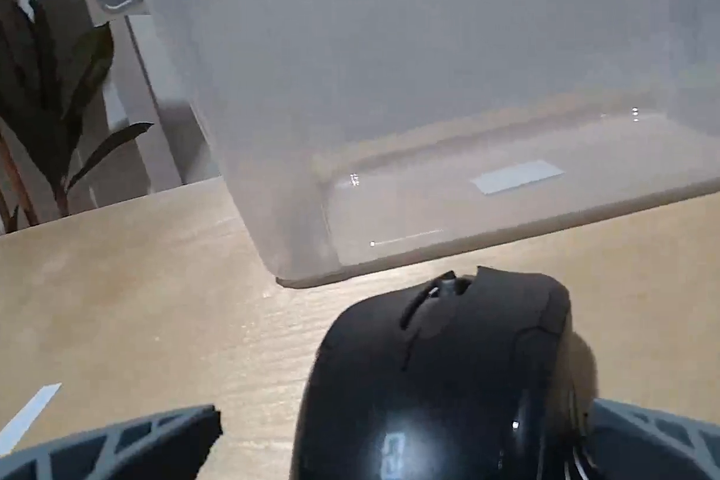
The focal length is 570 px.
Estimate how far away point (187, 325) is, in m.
0.24
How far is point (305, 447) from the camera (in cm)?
10.3
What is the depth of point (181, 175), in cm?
153.9
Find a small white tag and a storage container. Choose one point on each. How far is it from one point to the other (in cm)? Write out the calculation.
Small white tag: at (537, 170), depth ~ 23.3 cm
Storage container: at (505, 12), depth ~ 20.2 cm
Difference in the image plane ~ 5.5 cm
Depth difference = 23.3 - 20.2 = 3.1 cm
Total distance = sqrt(difference in the image plane**2 + depth difference**2) = sqrt(5.5**2 + 3.1**2) = 6.3 cm
